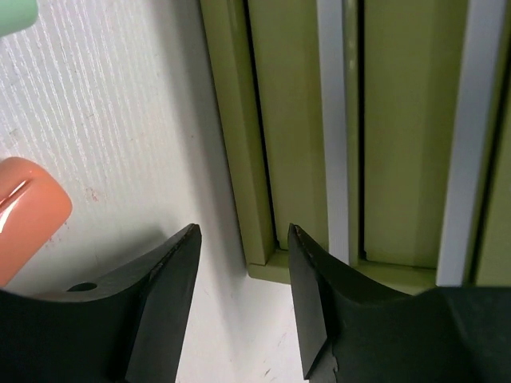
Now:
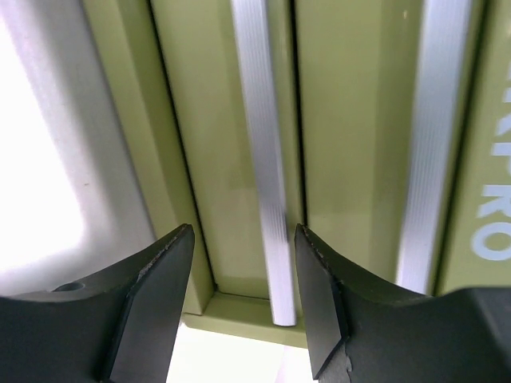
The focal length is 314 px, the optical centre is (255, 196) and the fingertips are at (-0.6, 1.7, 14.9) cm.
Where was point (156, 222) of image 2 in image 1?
[235, 182]
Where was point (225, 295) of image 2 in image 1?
[284, 252]
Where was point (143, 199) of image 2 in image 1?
[226, 162]
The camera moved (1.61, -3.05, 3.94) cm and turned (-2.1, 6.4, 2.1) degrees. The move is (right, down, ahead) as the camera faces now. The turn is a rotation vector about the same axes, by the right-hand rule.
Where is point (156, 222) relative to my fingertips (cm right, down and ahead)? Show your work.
Same point in image 1: (235, 182)
Lens distortion: small
With the camera's turn undone = (235, 182) rotated by (2.1, -6.4, -2.1) degrees = (199, 172)
Disparity in y = 172 - 222 = -50 px
Pixels from centre = 172 - 196 = -24 px
Depth = (focal length * move down - pixels from centre * move ahead) / disparity = (314 * (-3.05) - (-24) * 3.94) / (-50) = (-957.7 - (-94.56)) / (-50) = -863.14 / (-50) = 17.3 cm
Right of the camera = (x - centre x) * depth / focal length = (156 - 255) * 17.3 / 314 = -5.5 cm
Down from the camera = (y - centre y) * depth / focal length = (222 - 196) * 17.3 / 314 = 1.4 cm
Offset = (right, down, depth) - fingertips = (-5.5, 1.4, 17.3) - (-0.6, 1.7, 14.9) = (-4.9, -0.3, 2.4) cm
Between the fingers? no
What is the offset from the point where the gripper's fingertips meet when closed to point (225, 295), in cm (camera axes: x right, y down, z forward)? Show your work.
Same point in image 1: (284, 252)
Lens distortion: small
With the camera's turn undone = (284, 252) rotated by (2.1, -6.4, -2.1) degrees = (251, 240)
Disparity in y = 240 - 295 = -55 px
Pixels from centre = 240 - 196 = 44 px
Depth = (focal length * move down - pixels from centre * move ahead) / disparity = (314 * (-3.05) - 44 * 3.94) / (-55) = (-957.7 - 173.36) / (-55) = -1131.06 / (-55) = 20.6 cm
Right of the camera = (x - centre x) * depth / focal length = (225 - 255) * 20.6 / 314 = -2.0 cm
Down from the camera = (y - centre y) * depth / focal length = (295 - 196) * 20.6 / 314 = 6.5 cm
Offset = (right, down, depth) - fingertips = (-2.0, 6.5, 20.6) - (-0.6, 1.7, 14.9) = (-1.4, 4.8, 5.7) cm
Between the fingers? no
